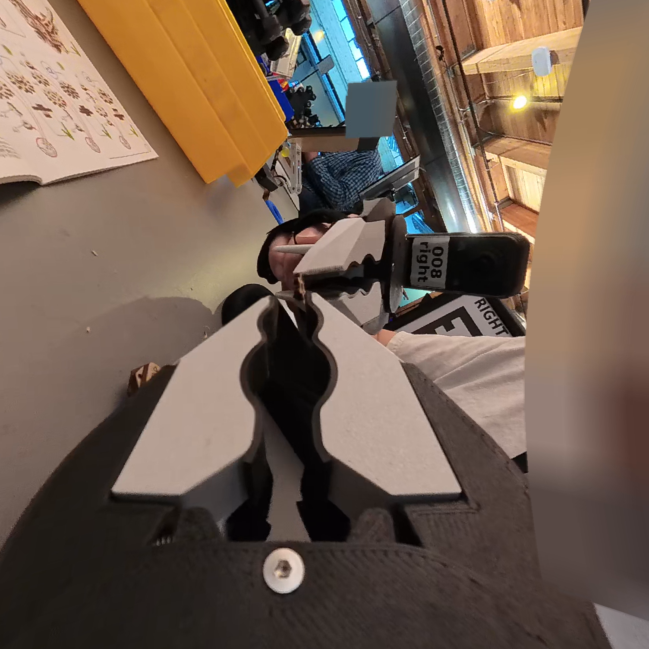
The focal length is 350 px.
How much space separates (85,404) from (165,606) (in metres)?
0.106

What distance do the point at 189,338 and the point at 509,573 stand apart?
7.56 inches

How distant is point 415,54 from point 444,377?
6167mm

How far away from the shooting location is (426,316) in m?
0.817

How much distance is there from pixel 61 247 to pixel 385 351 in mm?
149

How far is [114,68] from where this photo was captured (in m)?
0.286

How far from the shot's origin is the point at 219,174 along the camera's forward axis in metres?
0.361

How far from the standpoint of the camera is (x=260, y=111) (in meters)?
0.327

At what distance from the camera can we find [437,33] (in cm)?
478.6

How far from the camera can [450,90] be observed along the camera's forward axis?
16.717ft

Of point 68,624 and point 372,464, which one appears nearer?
point 68,624

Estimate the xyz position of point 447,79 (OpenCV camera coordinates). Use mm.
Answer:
(1671, -3418, 5066)

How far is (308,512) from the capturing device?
0.247 meters

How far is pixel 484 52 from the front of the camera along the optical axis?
179.14 inches

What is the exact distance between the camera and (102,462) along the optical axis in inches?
2.58

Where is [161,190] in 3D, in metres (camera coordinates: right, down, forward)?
(-0.130, -0.106, 0.265)

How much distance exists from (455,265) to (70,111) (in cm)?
27.2

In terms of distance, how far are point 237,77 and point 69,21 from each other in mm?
129

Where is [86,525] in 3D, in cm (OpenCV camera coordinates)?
(-4.1, 3.4, 5.5)
